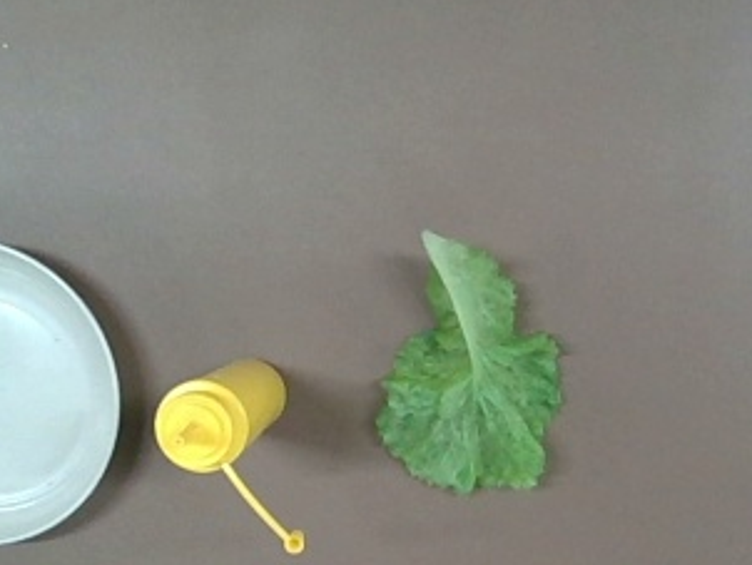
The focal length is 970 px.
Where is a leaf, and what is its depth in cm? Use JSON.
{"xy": [471, 384], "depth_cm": 60.4}
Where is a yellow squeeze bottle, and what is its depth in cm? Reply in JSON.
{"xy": [212, 414], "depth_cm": 48.3}
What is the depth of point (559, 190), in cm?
60.6
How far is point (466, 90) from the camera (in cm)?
59.7
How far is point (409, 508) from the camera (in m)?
0.642
